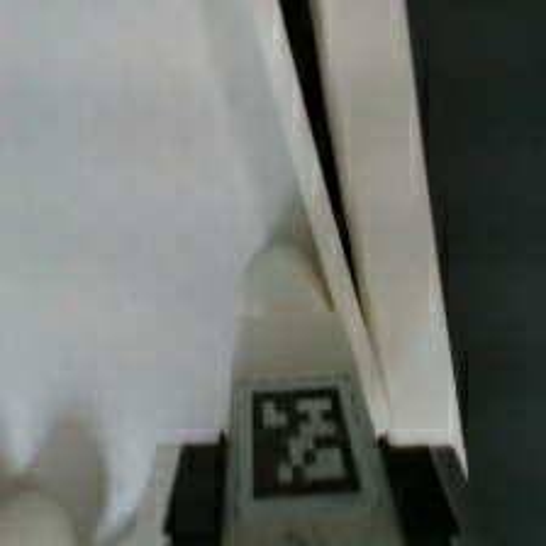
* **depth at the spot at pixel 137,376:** 0.14 m
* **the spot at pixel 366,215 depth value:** 0.11 m
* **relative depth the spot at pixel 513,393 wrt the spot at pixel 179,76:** 0.03 m
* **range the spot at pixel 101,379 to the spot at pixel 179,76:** 0.07 m
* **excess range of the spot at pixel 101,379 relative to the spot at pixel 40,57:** 0.02 m
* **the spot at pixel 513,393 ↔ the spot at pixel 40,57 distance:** 0.19 m
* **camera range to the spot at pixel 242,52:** 0.13 m
